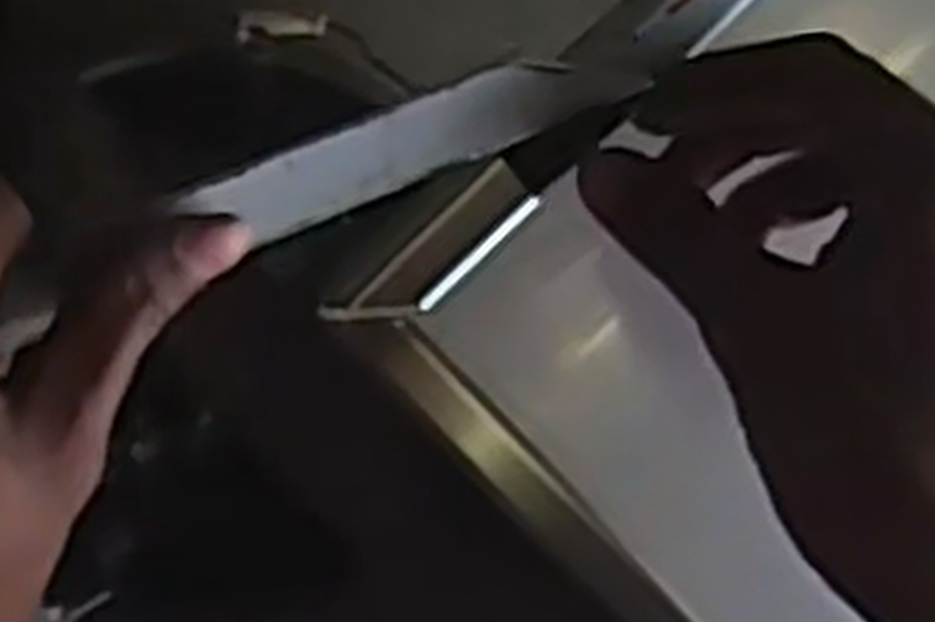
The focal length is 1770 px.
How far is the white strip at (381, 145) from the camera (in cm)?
37.6
